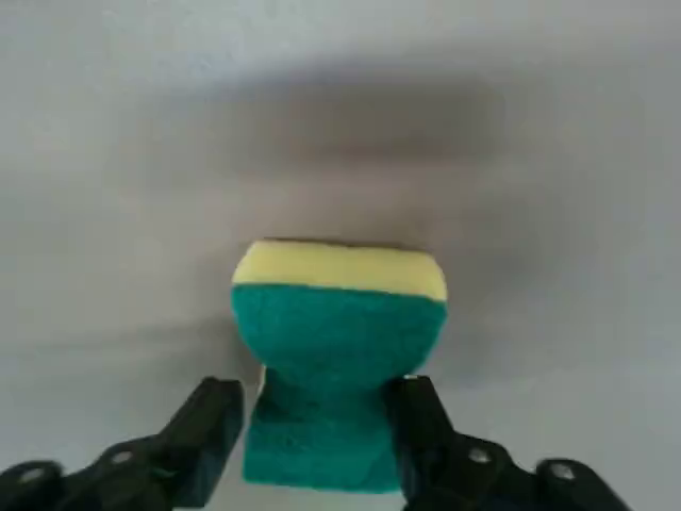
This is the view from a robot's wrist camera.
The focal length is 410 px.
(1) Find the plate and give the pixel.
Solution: not in this picture
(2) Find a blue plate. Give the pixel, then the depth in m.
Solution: not found
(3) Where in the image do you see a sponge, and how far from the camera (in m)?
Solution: column 338, row 330, 0.129 m
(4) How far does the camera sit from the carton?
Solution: carton not visible
